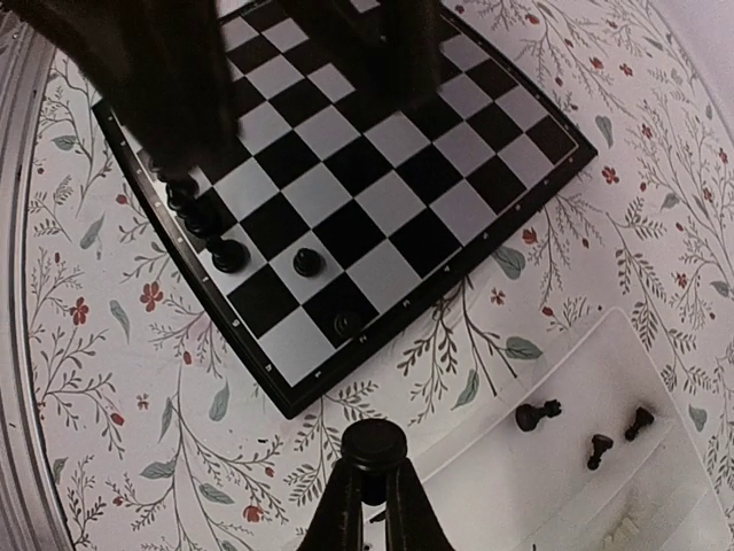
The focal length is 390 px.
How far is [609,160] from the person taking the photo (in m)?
0.269

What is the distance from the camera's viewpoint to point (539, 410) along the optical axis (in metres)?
0.216

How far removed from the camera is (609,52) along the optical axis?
0.298 metres

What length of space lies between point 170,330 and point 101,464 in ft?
0.370

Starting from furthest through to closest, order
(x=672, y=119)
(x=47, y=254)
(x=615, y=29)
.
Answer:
1. (x=615, y=29)
2. (x=672, y=119)
3. (x=47, y=254)

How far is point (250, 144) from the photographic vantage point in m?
0.235

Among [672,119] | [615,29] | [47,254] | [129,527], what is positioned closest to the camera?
[129,527]

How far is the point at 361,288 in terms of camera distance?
0.220 meters

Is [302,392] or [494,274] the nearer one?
[302,392]

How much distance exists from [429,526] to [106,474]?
0.253 m

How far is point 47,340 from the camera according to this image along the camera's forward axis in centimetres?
21.6

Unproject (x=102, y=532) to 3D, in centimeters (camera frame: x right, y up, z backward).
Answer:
(-19.0, -18.5, -19.1)

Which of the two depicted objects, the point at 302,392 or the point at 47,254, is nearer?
the point at 302,392

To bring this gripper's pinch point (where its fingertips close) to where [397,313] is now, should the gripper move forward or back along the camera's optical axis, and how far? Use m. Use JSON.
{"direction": "forward", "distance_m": 0.126}

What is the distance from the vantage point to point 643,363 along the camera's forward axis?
20.6cm

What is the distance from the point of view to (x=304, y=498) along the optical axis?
0.686 ft

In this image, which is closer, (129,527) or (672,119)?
(129,527)

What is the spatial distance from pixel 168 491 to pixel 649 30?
63.7cm

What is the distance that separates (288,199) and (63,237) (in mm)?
183

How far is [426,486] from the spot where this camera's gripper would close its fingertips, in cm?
14.7

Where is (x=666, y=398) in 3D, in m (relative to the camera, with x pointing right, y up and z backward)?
(0.198, -0.084, -0.199)

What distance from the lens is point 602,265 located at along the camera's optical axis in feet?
0.818

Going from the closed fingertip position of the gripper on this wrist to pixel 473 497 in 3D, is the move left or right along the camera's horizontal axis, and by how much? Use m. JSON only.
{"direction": "right", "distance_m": 0.064}

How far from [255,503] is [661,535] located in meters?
0.291

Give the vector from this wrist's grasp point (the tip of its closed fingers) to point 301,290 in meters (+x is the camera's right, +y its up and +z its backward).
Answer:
(-0.039, 0.042, -0.125)

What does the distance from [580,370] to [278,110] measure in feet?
0.876

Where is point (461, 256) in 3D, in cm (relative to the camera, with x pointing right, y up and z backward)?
(5.5, 1.0, -22.8)
